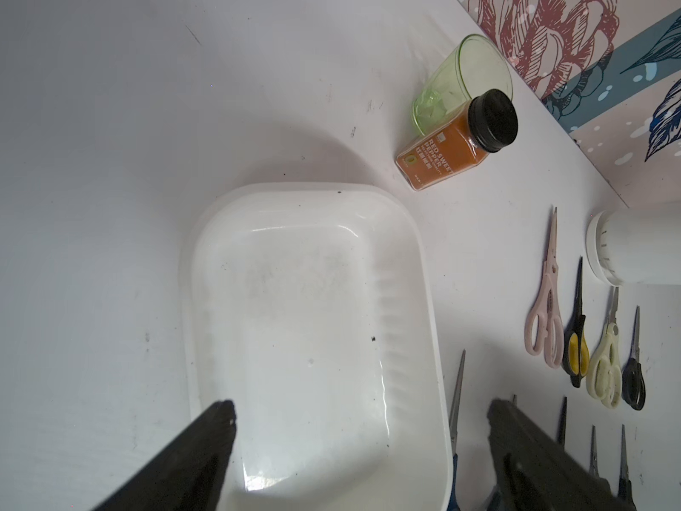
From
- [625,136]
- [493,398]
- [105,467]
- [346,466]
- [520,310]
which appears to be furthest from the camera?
[625,136]

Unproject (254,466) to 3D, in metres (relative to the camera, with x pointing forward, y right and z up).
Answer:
(0.221, -0.063, -0.146)

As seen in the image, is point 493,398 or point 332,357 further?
point 493,398

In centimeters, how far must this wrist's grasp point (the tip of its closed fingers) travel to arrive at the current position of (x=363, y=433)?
19.0

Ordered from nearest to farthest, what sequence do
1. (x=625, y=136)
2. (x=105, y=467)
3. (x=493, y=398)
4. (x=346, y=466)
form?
(x=105, y=467) < (x=346, y=466) < (x=493, y=398) < (x=625, y=136)

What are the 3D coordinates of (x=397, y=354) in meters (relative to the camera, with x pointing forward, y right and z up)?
(0.266, 0.054, -0.086)

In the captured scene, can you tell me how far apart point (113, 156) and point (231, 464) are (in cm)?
21.6

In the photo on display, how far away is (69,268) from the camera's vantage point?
190 millimetres

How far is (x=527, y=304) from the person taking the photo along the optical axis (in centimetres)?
36.5

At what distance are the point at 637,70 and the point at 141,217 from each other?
635mm

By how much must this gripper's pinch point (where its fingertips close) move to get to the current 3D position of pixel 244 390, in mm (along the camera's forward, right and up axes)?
(127, -78, -45)

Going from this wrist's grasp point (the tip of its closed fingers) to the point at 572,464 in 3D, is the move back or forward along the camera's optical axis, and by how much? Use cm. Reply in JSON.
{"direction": "back", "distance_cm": 3.2}

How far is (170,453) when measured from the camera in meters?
0.075

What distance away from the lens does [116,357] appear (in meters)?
0.195

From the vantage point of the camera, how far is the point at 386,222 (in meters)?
0.247

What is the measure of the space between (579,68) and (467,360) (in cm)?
44.5

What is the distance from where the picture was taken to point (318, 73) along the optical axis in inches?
10.60

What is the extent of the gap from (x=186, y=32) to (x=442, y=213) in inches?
10.89

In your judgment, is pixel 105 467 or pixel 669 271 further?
pixel 669 271

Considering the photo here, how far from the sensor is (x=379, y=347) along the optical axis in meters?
0.271

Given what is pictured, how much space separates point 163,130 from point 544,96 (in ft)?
1.800

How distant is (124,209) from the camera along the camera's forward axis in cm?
20.3

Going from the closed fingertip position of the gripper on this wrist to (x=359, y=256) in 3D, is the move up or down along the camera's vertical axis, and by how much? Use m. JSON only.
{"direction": "up", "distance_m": 0.048}

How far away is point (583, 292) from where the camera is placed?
423 millimetres

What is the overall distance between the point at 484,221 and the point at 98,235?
0.367 meters

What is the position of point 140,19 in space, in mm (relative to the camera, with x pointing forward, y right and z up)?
(216, -144, 160)
